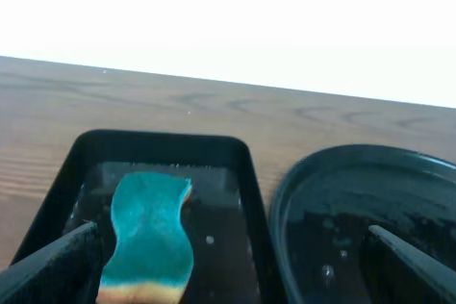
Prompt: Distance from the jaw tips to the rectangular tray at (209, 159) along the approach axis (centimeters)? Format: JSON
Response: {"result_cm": 25.3}

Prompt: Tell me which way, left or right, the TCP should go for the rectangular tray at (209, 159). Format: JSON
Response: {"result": "left"}

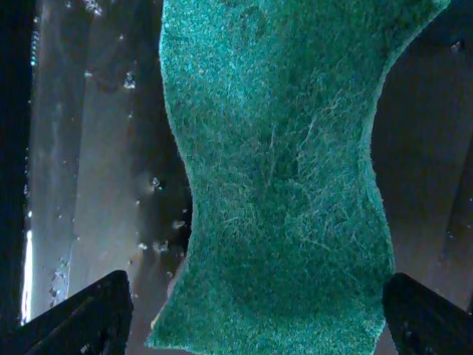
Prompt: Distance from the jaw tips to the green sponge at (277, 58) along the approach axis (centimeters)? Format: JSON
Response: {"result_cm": 1.3}

